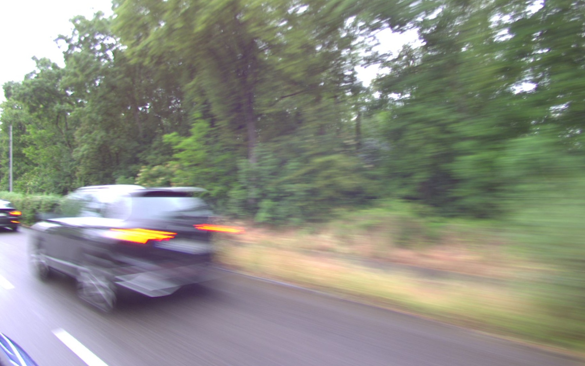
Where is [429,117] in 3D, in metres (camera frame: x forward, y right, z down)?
(12.62, 5.04, -2.37)

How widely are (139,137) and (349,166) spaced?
2619 centimetres

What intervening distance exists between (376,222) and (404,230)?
0.87 m

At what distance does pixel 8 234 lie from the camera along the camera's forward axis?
14076 mm

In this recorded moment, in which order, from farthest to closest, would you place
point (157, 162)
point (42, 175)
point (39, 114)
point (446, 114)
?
1. point (42, 175)
2. point (39, 114)
3. point (157, 162)
4. point (446, 114)

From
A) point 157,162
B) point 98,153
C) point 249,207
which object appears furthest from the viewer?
point 98,153

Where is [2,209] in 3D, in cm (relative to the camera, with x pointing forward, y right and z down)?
(1496, -1304, 115)

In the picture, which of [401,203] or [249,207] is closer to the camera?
[401,203]

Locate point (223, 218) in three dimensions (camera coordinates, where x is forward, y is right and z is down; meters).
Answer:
(4.00, -0.82, 0.41)

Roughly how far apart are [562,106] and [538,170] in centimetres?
221

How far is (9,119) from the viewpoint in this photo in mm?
46668

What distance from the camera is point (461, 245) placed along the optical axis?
9.80 metres

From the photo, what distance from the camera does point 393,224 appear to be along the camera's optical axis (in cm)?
1018

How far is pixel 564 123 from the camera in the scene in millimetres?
10172

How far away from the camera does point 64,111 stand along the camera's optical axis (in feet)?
105

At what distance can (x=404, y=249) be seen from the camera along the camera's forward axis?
32.8 feet

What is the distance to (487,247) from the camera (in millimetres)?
8175

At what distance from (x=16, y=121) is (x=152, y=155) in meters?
38.1

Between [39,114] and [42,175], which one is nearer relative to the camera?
[39,114]

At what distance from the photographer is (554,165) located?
8.96 metres

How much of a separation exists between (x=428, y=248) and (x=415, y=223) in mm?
788

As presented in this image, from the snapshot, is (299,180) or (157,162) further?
(157,162)

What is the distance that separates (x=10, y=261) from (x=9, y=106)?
54005 mm
